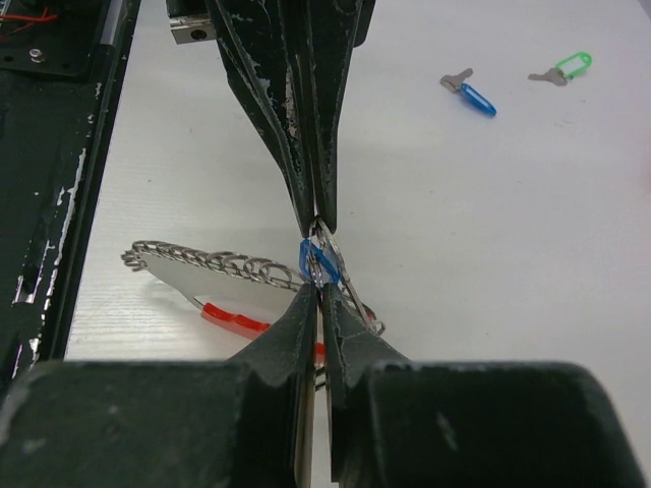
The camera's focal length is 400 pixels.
Operator: to bring the red tag near (234, 318) to the blue key near (313, 262), closer to camera or farther from camera?
Robot: closer
Operator: Moving the gripper left: does that take it away from the red tag near (234, 318)?
Robot: no
